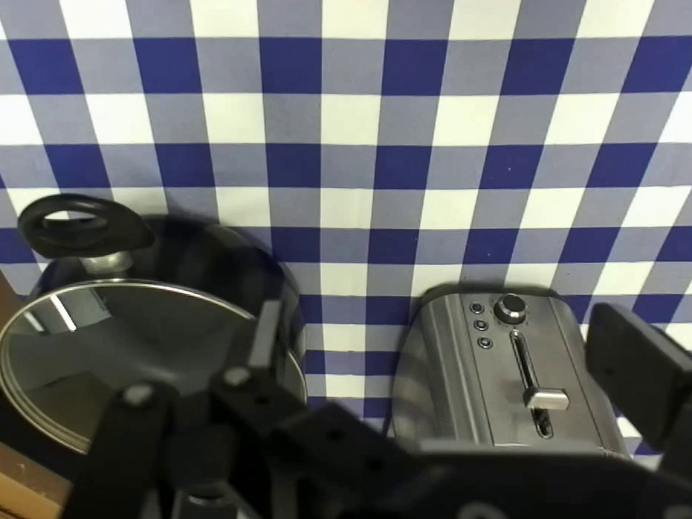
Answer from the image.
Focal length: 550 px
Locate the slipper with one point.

No slipper visible

